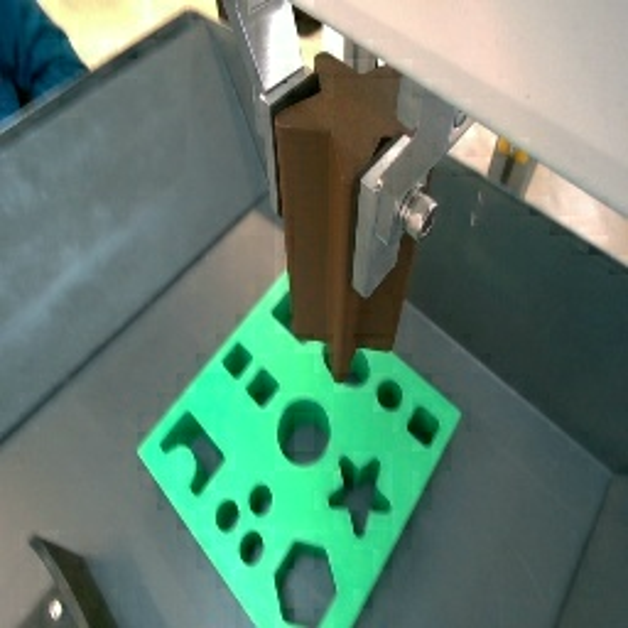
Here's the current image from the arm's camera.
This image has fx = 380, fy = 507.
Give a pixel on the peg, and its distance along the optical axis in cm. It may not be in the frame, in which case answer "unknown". 339,209, 12 cm
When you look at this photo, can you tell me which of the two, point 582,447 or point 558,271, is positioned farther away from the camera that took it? Point 582,447.
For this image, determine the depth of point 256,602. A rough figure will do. 31 cm.
